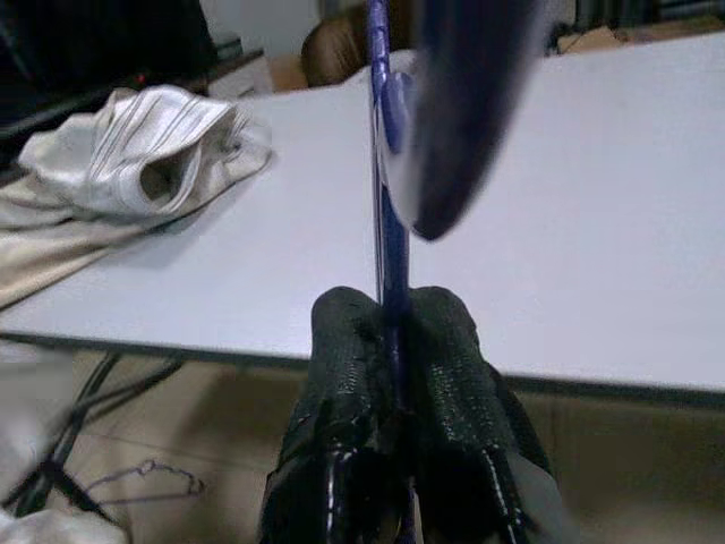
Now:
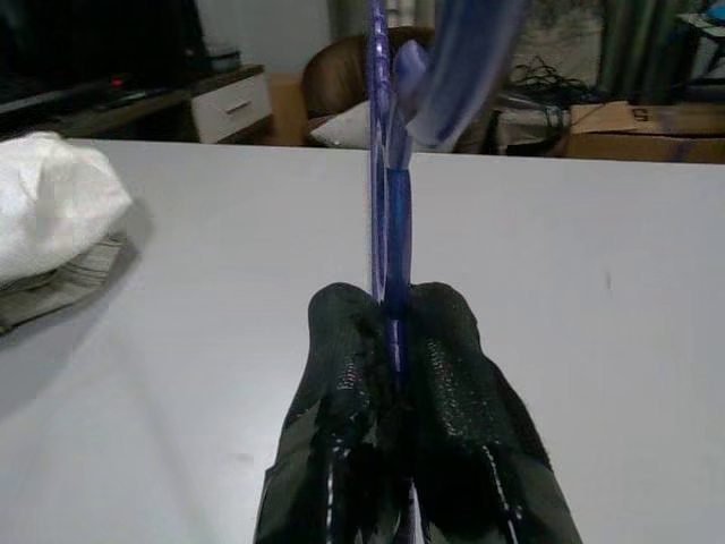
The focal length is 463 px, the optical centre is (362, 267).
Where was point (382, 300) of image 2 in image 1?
on the gripper
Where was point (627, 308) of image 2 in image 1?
[645, 110]
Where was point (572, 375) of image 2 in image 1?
[621, 138]
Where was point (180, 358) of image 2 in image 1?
[366, 180]
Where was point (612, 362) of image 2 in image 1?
[643, 129]
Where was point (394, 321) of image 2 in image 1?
on the gripper
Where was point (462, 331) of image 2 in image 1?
on the gripper
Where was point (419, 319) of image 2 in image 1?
on the gripper
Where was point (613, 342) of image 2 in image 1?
[641, 123]
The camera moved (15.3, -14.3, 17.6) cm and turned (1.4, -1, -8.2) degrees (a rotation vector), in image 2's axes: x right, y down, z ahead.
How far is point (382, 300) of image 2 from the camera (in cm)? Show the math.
Same point in image 1: it moves with the camera, so can't triangulate
Depth: about 9.5 cm
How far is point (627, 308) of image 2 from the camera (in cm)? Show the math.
Same point in image 1: (645, 110)
Lens distortion: small
Without the rotation = (645, 110) rotated by (-1.4, 1, 8.2) degrees = (673, 163)
Disparity in y = 163 - 308 = -145 px
Pixels from centre = 163 - 267 = -104 px
Depth = (focal length * move down - pixels from centre * move ahead) / disparity = (463 * (-14.3) - (-104) * 17.6) / (-145) = (-6620.9 - (-1830.4)) / (-145) = -4790.5 / (-145) = 33.0 cm
